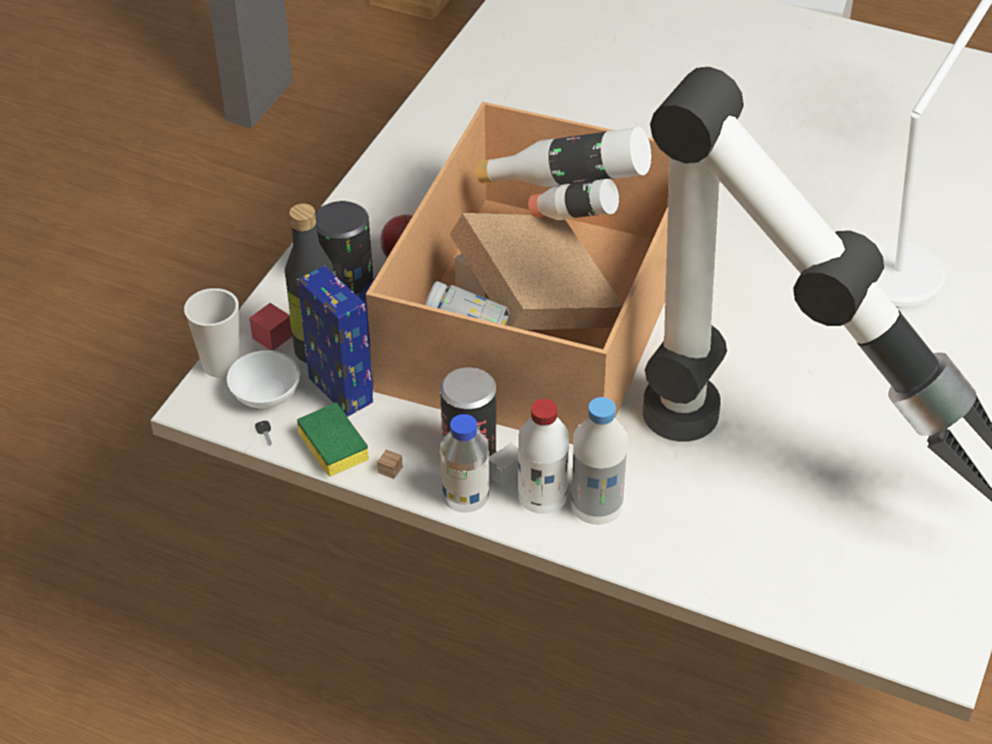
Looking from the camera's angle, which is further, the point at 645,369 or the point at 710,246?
the point at 645,369

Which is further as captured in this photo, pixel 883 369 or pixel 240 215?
pixel 240 215

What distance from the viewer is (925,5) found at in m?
3.860

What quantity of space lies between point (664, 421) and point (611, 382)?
90 millimetres

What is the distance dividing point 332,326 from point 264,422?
17.3 cm

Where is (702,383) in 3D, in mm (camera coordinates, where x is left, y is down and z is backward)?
(-245, 13, -2092)

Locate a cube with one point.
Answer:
[389,464]

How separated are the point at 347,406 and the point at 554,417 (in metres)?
0.313

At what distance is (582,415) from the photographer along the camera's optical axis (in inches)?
83.38

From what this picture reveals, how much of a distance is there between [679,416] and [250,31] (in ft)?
5.374

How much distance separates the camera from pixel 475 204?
243.4 cm

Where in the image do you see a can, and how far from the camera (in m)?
(347,242), 2.278 m

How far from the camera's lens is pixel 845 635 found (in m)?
1.961

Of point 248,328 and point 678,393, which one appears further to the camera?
point 248,328

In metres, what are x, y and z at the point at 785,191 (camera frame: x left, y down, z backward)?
(-0.305, -0.190, -1.859)

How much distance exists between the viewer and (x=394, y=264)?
85.14 inches

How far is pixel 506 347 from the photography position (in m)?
2.082

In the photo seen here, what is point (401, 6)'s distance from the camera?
383.4 centimetres

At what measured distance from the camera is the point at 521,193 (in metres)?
2.448
